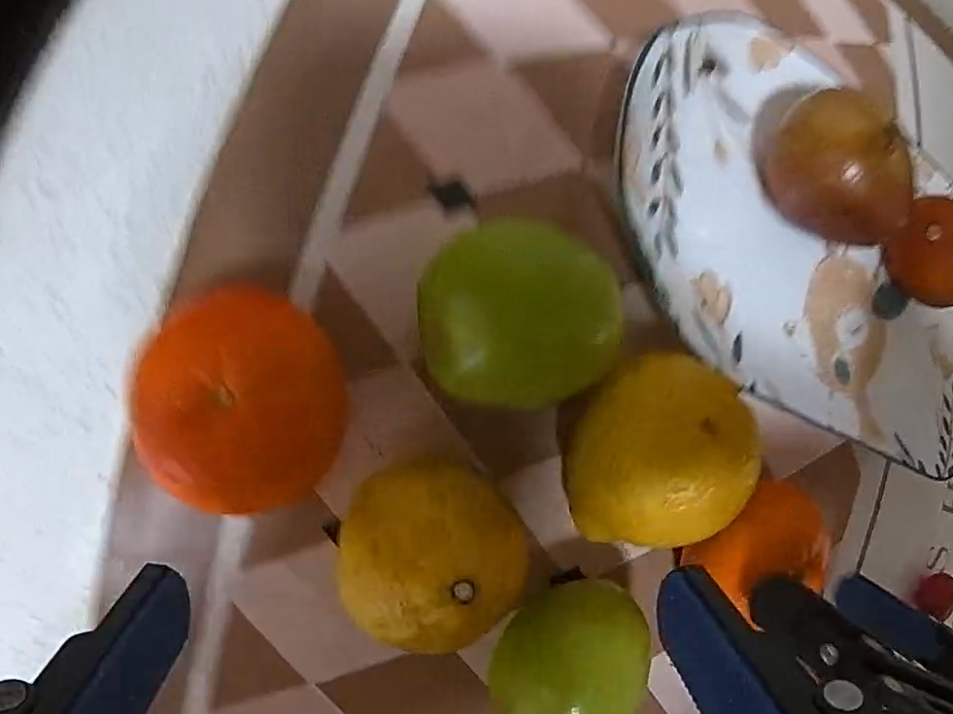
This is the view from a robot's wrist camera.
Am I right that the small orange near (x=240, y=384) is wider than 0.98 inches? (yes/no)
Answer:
Yes.
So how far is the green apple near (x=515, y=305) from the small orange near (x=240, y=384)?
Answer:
2.9 inches.
